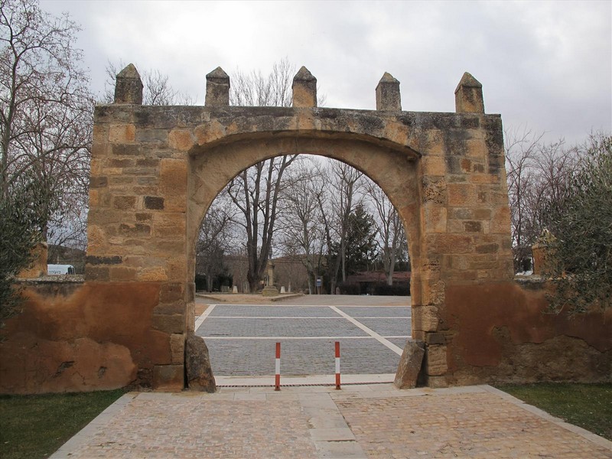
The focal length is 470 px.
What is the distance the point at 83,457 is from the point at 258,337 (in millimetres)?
8481

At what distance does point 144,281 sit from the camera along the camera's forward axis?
6.39 meters

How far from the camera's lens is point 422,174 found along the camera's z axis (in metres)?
6.90

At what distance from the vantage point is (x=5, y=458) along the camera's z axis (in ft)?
13.0

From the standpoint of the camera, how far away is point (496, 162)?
7.05 m

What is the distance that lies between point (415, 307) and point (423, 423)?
220cm

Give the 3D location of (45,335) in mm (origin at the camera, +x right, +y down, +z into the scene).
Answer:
(-3403, 1384, 6164)

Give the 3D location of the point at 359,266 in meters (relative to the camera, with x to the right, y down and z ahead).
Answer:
(4.63, 3.19, 40.53)

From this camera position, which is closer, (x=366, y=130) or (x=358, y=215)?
(x=366, y=130)

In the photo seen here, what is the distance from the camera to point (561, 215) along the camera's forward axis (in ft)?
18.7

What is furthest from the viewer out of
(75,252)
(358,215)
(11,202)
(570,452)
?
(358,215)

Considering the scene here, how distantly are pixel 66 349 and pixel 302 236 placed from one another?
106ft

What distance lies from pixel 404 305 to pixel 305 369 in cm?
1508

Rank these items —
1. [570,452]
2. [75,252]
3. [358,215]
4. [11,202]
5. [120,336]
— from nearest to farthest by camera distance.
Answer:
[570,452] → [11,202] → [120,336] → [75,252] → [358,215]

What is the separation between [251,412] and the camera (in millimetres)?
5438

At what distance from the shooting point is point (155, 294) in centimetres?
637

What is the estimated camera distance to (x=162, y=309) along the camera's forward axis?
20.8 ft

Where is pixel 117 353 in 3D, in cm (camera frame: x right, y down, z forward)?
(-249, 164, 622)

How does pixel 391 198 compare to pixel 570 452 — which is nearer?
pixel 570 452

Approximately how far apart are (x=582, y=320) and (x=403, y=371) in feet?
9.04

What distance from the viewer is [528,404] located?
5.68 meters

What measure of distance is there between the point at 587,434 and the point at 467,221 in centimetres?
313
